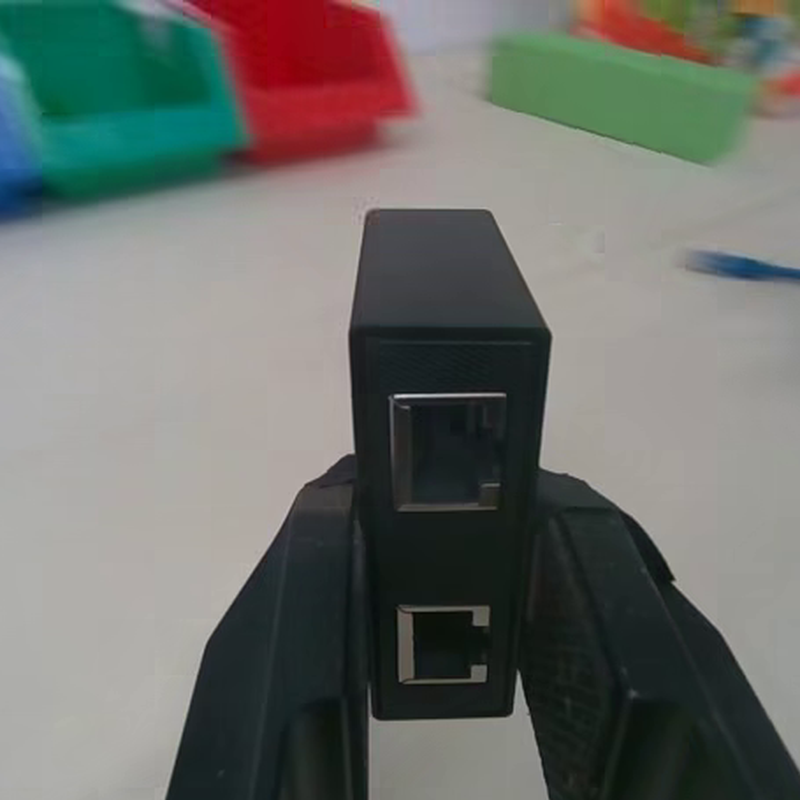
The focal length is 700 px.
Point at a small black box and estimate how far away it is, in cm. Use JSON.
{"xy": [447, 334], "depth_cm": 6.9}
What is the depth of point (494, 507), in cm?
7.5
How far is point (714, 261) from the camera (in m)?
0.364
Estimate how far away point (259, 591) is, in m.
0.066
